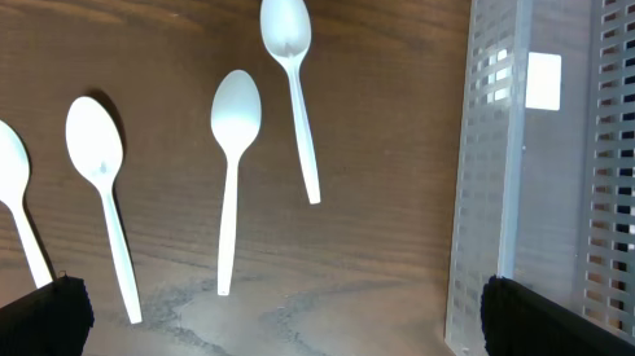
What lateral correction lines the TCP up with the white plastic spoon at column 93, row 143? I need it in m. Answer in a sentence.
The horizontal offset in the image from the tool tip to the white plastic spoon at column 93, row 143 is 0.135m to the left.
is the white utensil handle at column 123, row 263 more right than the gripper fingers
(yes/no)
no
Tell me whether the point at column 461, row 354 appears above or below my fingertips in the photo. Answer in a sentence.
The point at column 461, row 354 appears below the fingertips in the photo.
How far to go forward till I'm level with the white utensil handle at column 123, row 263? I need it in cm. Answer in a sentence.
Projected onto the approach axis, the distance from the fingertips to the white utensil handle at column 123, row 263 comes to 17.1cm.
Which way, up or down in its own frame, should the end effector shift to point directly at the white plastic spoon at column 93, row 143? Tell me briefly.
Shift down.
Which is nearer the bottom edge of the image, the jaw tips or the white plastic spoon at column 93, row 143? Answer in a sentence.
The jaw tips are nearer the bottom of the image than the white plastic spoon at column 93, row 143.
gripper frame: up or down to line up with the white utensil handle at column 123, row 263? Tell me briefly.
Go down.
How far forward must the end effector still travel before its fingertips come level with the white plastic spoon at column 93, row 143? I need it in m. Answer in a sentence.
Along the tool axis, the white plastic spoon at column 93, row 143 sits beyond the tool tip by 0.207m.
